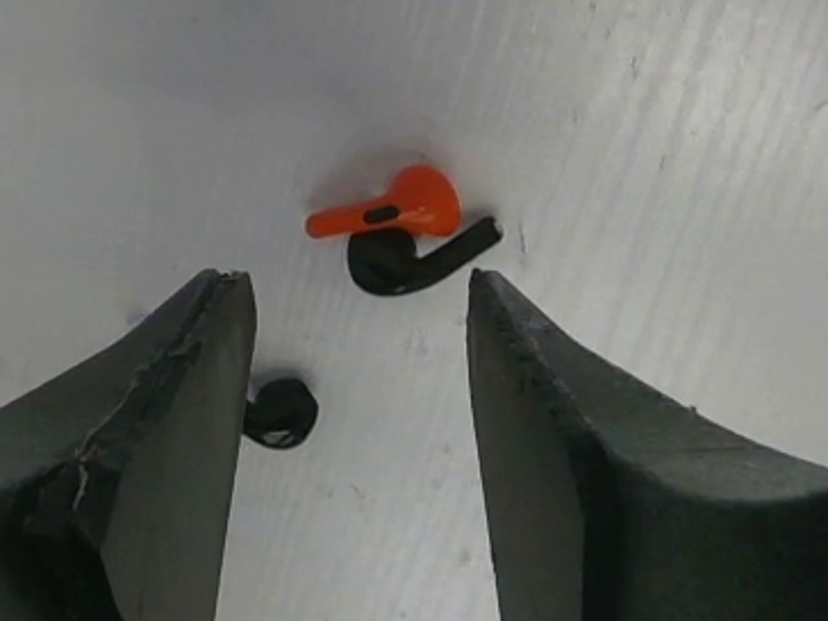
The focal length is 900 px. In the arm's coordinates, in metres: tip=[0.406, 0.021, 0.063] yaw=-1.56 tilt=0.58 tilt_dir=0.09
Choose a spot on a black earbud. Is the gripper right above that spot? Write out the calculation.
Black earbud: at (385, 262)
Spot straight below the gripper: (366, 213)
Offset right in the picture ~ 0.004 m
Offset up in the picture ~ -0.011 m
Picture right, in the arm's axes = (cos(yaw), sin(yaw)) = (cos(-1.56), sin(-1.56)) = (0.011, -1.000)
Picture up, in the arm's axes = (-sin(yaw), cos(yaw)) = (1.000, 0.011)
Move = offset right * picture right + offset up * picture up = 0.004 * (0.011, -1.000) + (-0.011) * (1.000, 0.011) = (-0.011, -0.004) m
Goal = tip + move = (0.406, 0.021) + (-0.011, -0.004) = (0.395, 0.017) m
Length of the move = sqrt((-0.011)**2 + (-0.004)**2) = 0.012 m
Lined up (within 0.02 m)? 0.012 < 0.02, so yes
